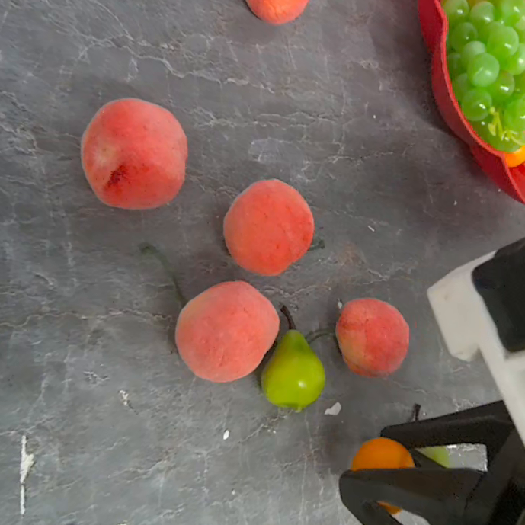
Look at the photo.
Does the width of the peach @ (135, 145) exceed 3 inches? Write 1 for yes and 0 for no.
0
Give the horizontal direction the peach @ (135, 145) has to move in to be centred in the image.
Right
